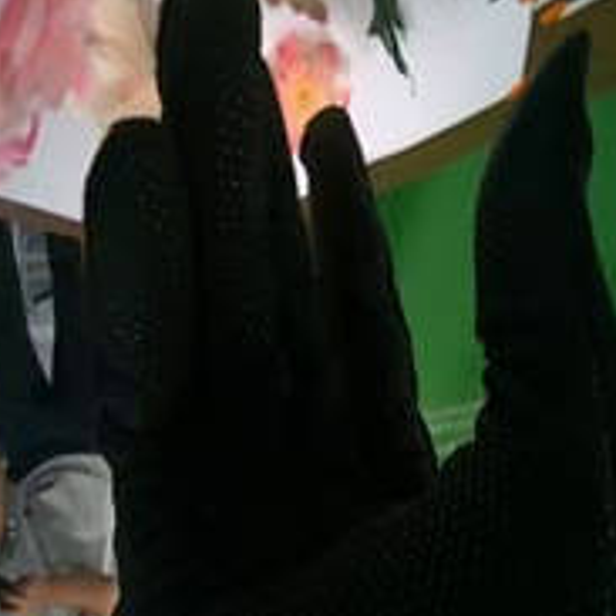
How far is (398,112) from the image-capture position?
25.2 cm

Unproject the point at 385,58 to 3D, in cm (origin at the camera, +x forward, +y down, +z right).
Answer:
(20.7, -7.7, 4.2)

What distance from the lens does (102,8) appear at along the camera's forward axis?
0.137 m

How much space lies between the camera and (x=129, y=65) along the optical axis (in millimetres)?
149

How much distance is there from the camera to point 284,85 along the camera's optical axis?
0.187 m

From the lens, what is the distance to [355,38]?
0.188 m

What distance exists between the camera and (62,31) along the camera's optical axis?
0.379ft

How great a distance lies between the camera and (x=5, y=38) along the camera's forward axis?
0.105 m

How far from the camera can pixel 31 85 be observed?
11.5 centimetres

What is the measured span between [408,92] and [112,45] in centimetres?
16.8

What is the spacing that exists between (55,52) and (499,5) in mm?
196

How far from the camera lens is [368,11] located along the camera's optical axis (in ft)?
0.576

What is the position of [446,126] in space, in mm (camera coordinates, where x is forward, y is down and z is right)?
(282, -76, 102)

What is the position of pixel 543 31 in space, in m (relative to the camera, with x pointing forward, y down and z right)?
(0.216, -0.089, 0.135)
